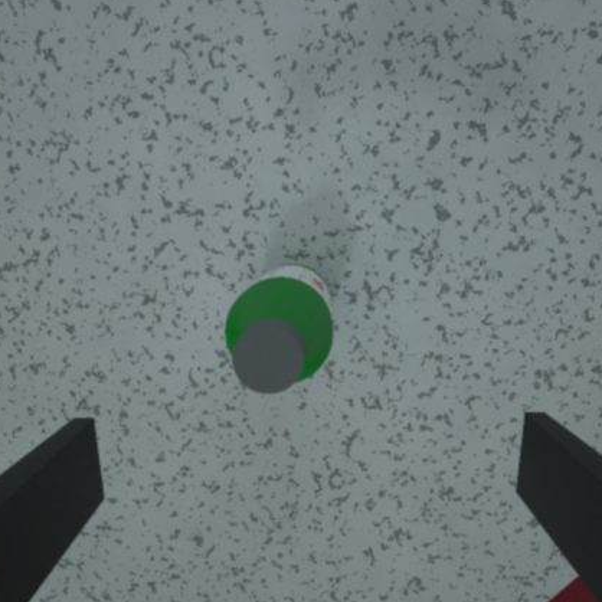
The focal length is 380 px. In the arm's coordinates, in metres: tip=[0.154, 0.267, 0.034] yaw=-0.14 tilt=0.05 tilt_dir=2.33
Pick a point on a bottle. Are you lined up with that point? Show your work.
Bottle: pixel (272, 339)
Going straight down, the gripper lands at: (318, 331)
Offset right in the picture: about -0.019 m
Offset up in the picture: about 0.004 m
Picture right, in the arm's axes = (cos(yaw), sin(yaw)) = (cos(-0.14), sin(-0.14)) = (0.990, -0.140)
Picture up, in the arm's axes = (-sin(yaw), cos(yaw)) = (0.140, 0.990)
Move = offset right * picture right + offset up * picture up = -0.019 * (0.990, -0.140) + 0.004 * (0.140, 0.990) = (-0.018, 0.007) m
Goal = tip + move = (0.154, 0.267) + (-0.018, 0.007) = (0.136, 0.274) m
Length of the move = sqrt((-0.018)^2 + 0.007^2) = 0.019 m
Lined up (within 0.02 m)? 0.019 < 0.02, so yes
